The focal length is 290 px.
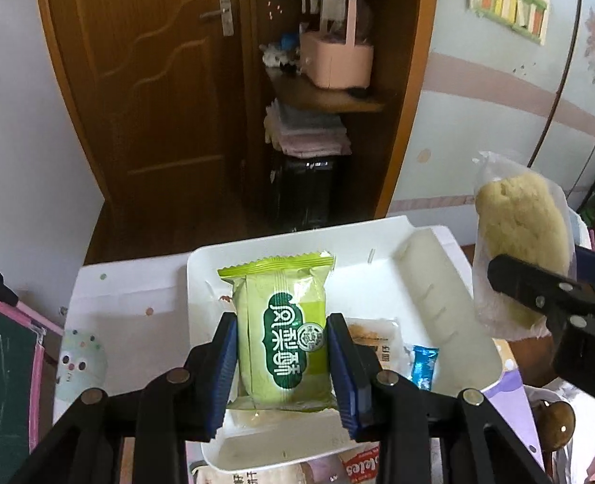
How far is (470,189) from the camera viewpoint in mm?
1020

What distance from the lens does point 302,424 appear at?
11.01 inches

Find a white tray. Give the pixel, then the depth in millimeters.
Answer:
(431,287), 368 millimeters

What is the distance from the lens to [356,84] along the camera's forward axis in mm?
779

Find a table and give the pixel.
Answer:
[123, 321]

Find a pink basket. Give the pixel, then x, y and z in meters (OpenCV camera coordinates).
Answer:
(334, 56), at (0.112, -0.521, 0.704)

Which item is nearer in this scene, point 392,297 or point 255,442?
point 255,442

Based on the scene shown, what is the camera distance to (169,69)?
1.002 metres

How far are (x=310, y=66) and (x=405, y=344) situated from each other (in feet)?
2.632

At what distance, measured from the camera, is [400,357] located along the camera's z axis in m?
0.295

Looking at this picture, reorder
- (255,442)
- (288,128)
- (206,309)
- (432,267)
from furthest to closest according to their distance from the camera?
(288,128), (432,267), (206,309), (255,442)

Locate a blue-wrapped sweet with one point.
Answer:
[422,364]

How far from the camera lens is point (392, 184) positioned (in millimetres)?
915

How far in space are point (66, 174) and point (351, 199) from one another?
4.139 feet

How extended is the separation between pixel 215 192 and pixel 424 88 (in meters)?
1.182

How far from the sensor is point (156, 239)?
1305 millimetres

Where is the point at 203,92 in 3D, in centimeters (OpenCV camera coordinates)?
(-40.8, -66.7, 113.2)

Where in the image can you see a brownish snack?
(372, 340)

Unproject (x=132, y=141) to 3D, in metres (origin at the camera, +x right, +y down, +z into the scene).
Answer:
(-0.797, -0.497, 1.206)

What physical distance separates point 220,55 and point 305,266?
4.067 ft

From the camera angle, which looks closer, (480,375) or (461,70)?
(480,375)

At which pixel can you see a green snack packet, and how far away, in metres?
(281, 335), 0.108 metres

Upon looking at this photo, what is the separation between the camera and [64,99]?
0.896 metres
